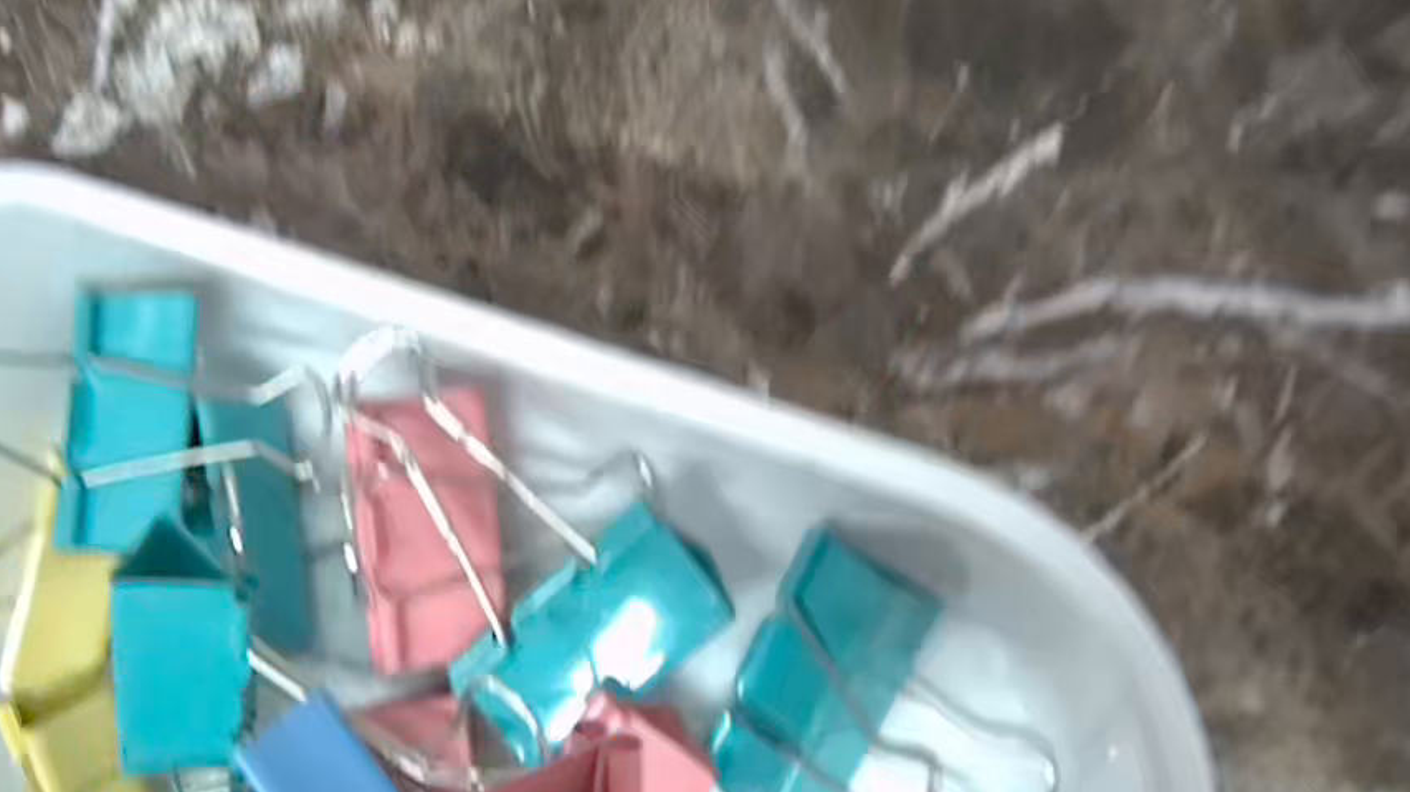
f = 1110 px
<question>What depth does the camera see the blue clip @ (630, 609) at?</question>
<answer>20.6 centimeters</answer>
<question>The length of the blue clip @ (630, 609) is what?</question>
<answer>5.0 centimeters</answer>
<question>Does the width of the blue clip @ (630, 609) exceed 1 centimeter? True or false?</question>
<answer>true</answer>
